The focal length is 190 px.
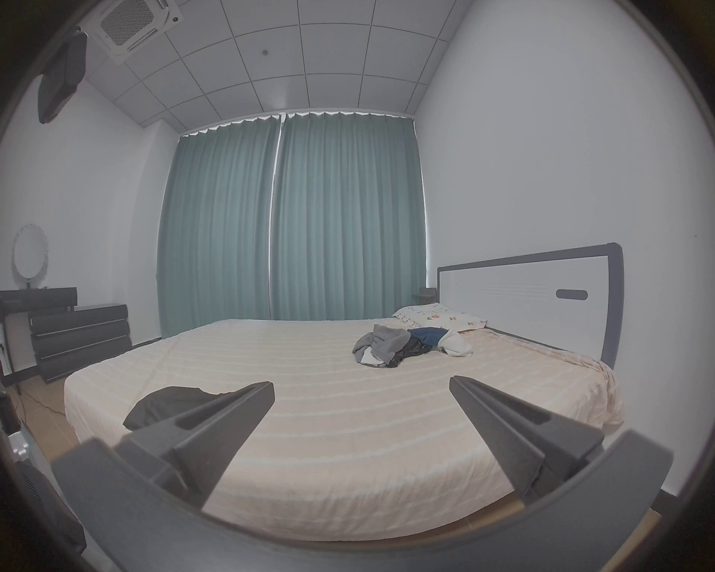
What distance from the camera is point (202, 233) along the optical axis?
71.85 inches

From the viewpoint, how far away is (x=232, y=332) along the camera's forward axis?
3.771ft

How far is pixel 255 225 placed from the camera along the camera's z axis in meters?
1.883

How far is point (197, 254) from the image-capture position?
1824 mm

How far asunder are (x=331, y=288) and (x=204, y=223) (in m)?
1.695

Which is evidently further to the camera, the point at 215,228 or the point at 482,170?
the point at 215,228

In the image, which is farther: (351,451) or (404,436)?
(404,436)

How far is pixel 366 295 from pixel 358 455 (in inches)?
68.93

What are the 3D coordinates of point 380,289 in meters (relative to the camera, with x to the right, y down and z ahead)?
(0.245, 0.027, 2.041)

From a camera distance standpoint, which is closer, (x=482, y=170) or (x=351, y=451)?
(x=351, y=451)

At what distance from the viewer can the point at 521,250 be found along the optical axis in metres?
0.809

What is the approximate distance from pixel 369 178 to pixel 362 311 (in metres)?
1.456

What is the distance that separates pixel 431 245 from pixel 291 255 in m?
1.466

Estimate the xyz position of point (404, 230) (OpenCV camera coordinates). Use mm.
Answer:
(526, -611, 2037)

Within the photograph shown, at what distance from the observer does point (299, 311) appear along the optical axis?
1.963 metres

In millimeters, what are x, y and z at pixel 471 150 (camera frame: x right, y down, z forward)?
(829, -985, 1093)

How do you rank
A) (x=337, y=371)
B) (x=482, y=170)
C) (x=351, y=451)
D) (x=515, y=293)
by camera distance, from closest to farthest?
(x=351, y=451) < (x=337, y=371) < (x=515, y=293) < (x=482, y=170)

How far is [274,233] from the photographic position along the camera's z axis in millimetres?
1909

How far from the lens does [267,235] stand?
1.906 m

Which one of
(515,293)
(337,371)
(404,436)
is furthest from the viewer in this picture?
(515,293)

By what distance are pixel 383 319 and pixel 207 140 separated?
10.388 feet

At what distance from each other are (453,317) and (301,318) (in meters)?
1.460

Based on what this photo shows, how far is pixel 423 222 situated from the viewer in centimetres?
205.0
